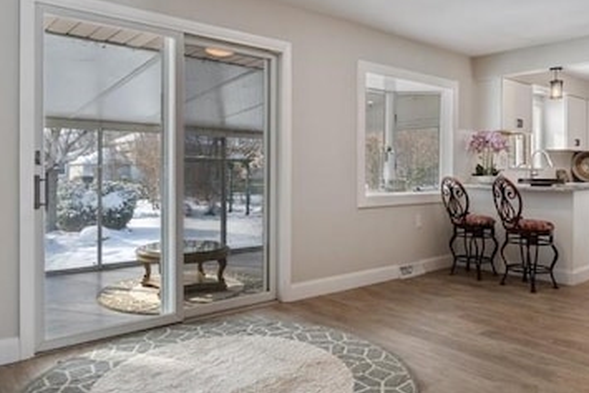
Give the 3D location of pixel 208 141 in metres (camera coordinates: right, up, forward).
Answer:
(-0.67, 0.43, 3.76)

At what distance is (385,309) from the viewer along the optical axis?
392 centimetres

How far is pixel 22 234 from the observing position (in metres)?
2.87

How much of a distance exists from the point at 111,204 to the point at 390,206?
2.77m

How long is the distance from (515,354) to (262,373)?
154 cm

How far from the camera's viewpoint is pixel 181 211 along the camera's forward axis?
3.56 metres

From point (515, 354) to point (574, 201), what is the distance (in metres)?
2.43

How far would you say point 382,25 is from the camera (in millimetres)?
4668

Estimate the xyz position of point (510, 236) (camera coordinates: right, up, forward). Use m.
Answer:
(2.29, -0.42, 5.11)

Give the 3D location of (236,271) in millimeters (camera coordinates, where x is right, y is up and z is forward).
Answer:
(-477, -611, 4049)

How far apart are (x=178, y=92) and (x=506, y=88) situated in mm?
4163

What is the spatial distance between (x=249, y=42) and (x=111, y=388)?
2642mm

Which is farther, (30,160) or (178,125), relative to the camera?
(178,125)

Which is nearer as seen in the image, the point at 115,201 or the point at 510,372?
the point at 510,372

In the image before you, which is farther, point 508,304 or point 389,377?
point 508,304

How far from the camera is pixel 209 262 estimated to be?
3.86 meters

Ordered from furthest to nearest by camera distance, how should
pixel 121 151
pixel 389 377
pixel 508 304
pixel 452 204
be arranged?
pixel 452 204
pixel 508 304
pixel 121 151
pixel 389 377

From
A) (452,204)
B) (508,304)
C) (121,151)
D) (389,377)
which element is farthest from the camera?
(452,204)

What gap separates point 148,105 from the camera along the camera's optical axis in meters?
3.43

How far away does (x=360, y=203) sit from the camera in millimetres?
4685

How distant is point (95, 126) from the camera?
10.5 ft

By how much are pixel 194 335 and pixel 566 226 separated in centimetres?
371

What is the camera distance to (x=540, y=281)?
16.0 feet
